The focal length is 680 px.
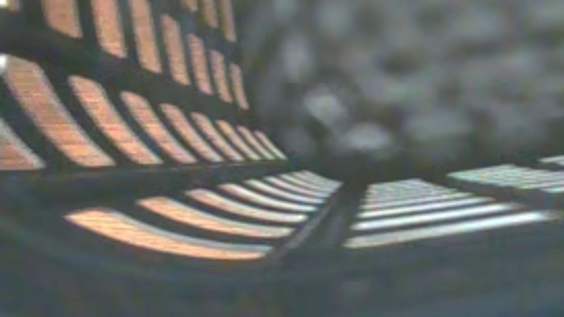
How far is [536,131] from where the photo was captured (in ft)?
0.933

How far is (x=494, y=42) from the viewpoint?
0.953ft

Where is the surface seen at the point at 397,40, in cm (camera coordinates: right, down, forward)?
(5.0, -5.1, 29.7)

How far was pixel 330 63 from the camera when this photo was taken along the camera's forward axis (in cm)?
30.0

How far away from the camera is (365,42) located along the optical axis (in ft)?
0.979

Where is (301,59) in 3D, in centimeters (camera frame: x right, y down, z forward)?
(0.9, -4.4, 30.2)

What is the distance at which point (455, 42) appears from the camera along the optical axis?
293mm

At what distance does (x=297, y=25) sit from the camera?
0.995ft

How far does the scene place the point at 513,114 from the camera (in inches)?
11.28

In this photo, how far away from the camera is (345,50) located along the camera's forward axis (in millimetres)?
299

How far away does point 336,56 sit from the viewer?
0.984ft
